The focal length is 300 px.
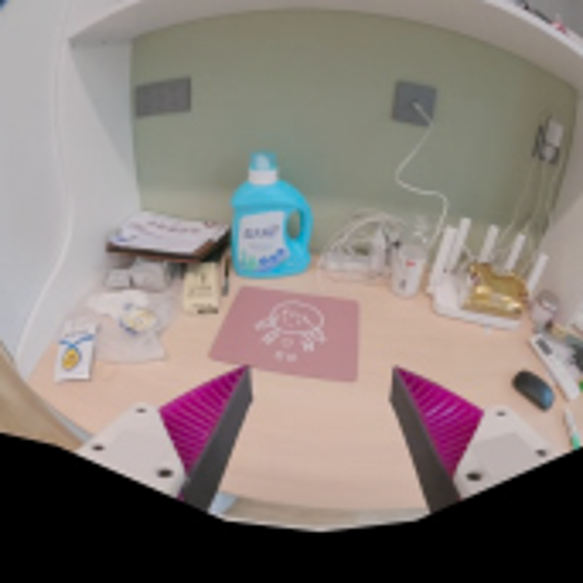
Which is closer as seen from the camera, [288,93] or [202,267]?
[288,93]

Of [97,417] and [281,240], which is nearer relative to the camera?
[97,417]

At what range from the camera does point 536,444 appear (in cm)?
6.2

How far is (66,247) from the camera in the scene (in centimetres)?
51.1

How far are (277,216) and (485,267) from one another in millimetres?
455

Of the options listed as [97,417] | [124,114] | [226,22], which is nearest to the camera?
[97,417]

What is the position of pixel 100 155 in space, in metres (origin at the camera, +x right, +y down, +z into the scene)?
(-0.469, -0.305, 0.545)

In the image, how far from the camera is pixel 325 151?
23.91 inches

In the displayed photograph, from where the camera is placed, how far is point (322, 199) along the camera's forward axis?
26.84 inches

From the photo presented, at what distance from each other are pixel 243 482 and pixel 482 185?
772 mm

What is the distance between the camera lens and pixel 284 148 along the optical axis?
2.023ft

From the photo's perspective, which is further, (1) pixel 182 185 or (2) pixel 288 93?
(1) pixel 182 185

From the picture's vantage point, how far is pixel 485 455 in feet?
0.23

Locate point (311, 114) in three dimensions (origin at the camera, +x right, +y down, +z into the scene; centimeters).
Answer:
(3.7, -37.7, 55.8)

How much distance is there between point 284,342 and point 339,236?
1.066 ft

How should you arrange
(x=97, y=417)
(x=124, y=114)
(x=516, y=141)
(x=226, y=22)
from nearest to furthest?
(x=97, y=417) → (x=226, y=22) → (x=516, y=141) → (x=124, y=114)

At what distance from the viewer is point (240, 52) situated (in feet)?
1.59

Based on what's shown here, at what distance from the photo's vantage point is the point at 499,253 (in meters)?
0.65

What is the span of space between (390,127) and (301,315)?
17.46 inches

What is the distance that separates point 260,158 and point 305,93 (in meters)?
0.18

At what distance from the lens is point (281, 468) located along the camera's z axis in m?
0.36

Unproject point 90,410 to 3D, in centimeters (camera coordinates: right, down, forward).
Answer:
(-35.5, 21.7, 39.4)

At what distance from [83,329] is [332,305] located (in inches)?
21.30
